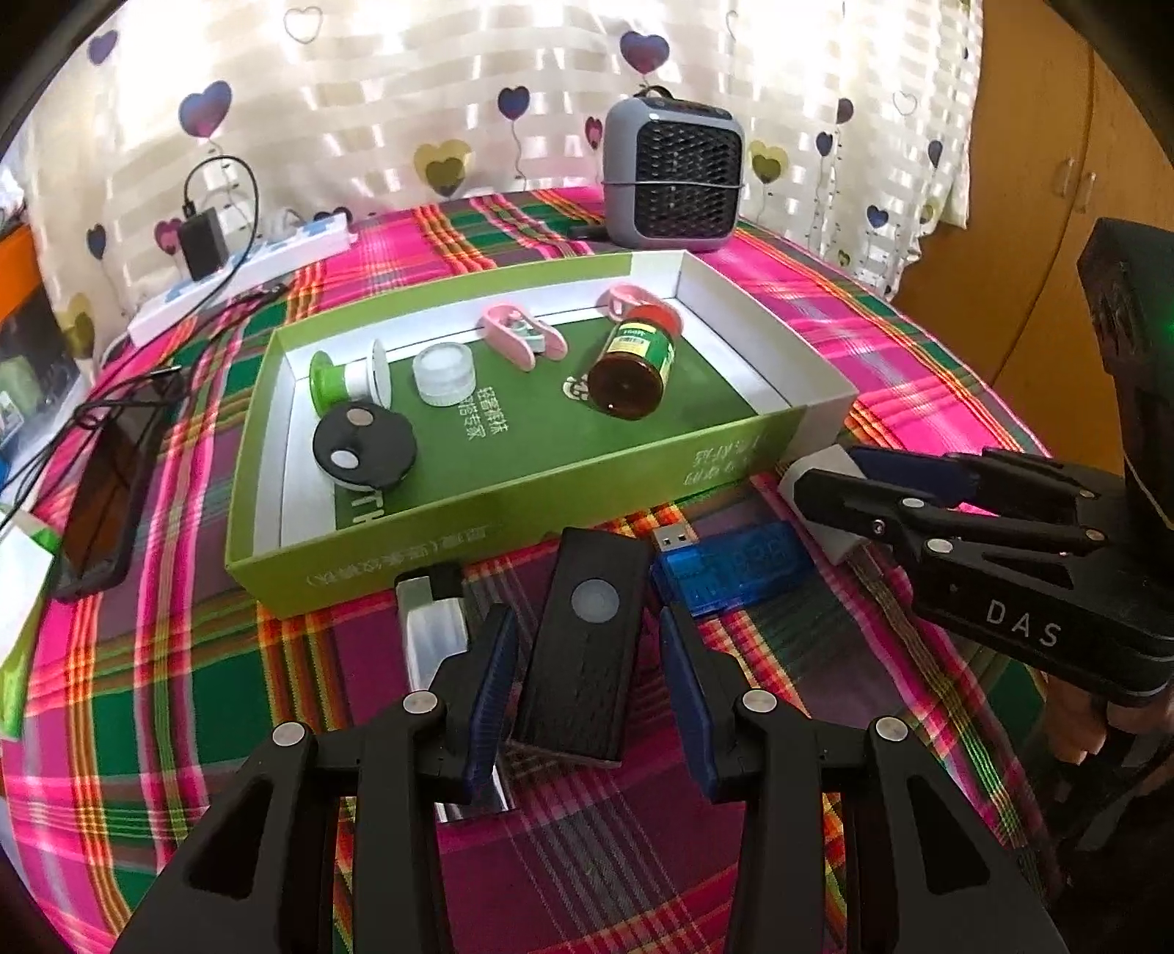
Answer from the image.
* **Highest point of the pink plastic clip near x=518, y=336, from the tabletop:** 2 cm.
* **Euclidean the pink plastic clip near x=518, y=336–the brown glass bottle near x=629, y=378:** 6 cm.
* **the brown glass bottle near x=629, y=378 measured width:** 3 cm.
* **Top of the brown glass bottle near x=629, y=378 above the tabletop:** 3 cm.
